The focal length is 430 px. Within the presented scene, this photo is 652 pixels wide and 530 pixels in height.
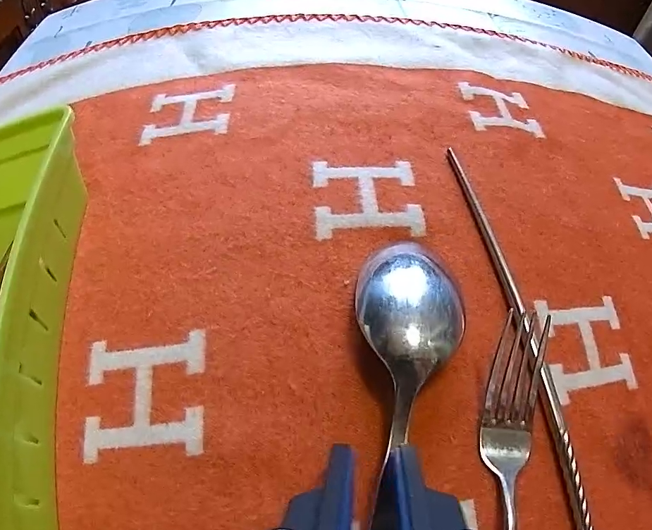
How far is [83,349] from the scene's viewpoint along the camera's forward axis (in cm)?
14.5

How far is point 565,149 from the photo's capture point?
0.222m

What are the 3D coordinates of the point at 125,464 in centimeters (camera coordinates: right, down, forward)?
(-6.9, 6.3, 12.3)

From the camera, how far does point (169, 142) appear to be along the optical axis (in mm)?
203

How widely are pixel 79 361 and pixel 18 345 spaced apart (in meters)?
0.034

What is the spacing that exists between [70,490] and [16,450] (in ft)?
0.099

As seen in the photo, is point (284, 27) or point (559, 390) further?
point (284, 27)

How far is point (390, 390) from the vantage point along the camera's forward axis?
0.466 ft

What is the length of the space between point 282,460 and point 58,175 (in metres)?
0.138

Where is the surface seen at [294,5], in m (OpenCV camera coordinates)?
(-0.029, -0.209, 0.301)

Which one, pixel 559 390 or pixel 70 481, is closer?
pixel 70 481

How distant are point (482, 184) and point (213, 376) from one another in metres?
0.148

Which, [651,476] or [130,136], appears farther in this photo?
[130,136]

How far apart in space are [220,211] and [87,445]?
0.106 metres

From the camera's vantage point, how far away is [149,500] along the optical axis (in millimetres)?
118

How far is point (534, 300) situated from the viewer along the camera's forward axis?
16.4cm

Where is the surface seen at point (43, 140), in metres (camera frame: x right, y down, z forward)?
(-0.125, -0.061, 0.158)

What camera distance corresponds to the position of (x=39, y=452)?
11.2 cm

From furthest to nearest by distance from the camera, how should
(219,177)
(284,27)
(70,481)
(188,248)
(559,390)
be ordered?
(284,27), (219,177), (188,248), (559,390), (70,481)

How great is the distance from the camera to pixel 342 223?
178mm

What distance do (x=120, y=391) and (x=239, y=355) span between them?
0.151 ft

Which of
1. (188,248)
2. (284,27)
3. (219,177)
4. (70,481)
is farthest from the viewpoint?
(284,27)

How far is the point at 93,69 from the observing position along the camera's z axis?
247 mm
